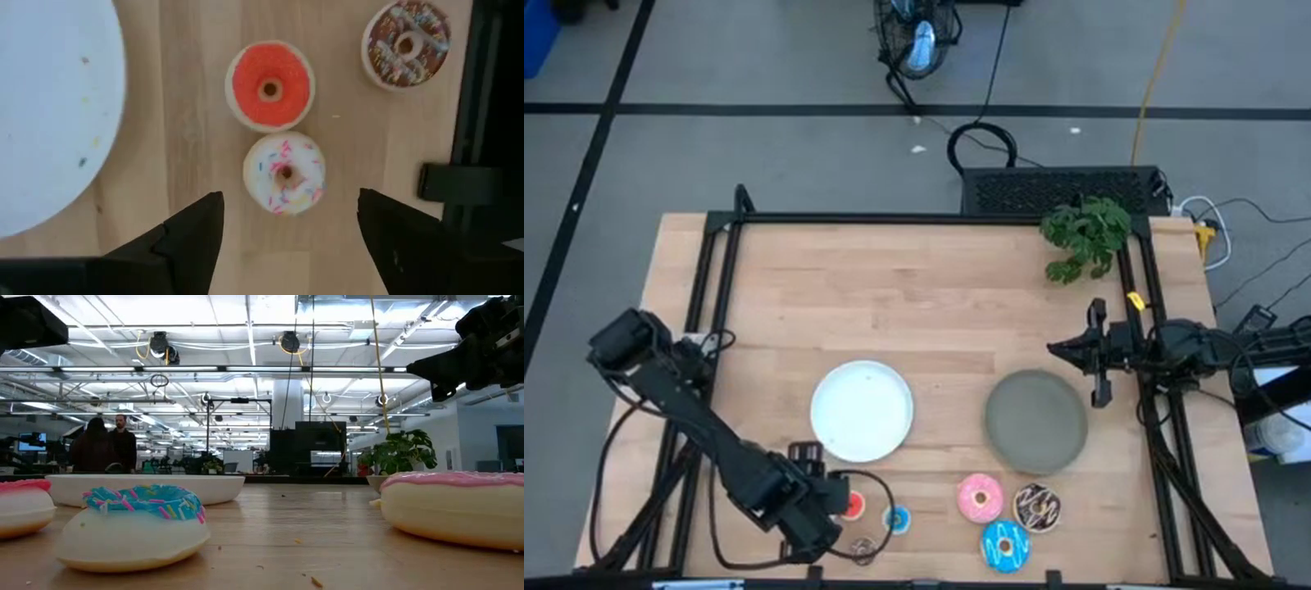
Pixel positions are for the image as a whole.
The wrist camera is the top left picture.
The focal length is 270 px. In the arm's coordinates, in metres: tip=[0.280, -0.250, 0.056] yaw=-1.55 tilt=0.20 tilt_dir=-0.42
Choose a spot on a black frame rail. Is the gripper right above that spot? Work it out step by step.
Black frame rail: at (474, 90)
Spot straight below the gripper: (276, 173)
Gap right in the image ≈ 0.127 m
Gap up in the image ≈ 0.046 m
Image right, in the arm's axes = (cos(yaw), sin(yaw)) = (cos(-1.55), sin(-1.55)) = (0.021, -1.000)
Image up, in the arm's axes = (-sin(yaw), cos(yaw)) = (1.000, 0.021)
Move = gap right · image right + gap up · image up = 0.127 · (0.021, -1.000) + 0.046 · (1.000, 0.021) = (0.049, -0.126) m
Target = tip + move = (0.280, -0.250) + (0.049, -0.126) = (0.329, -0.376) m
Length of the move = √(0.049² + (-0.126)²) = 0.135 m
Lined up (within 0.02 m)? 0.135 ≥ 0.02, so no
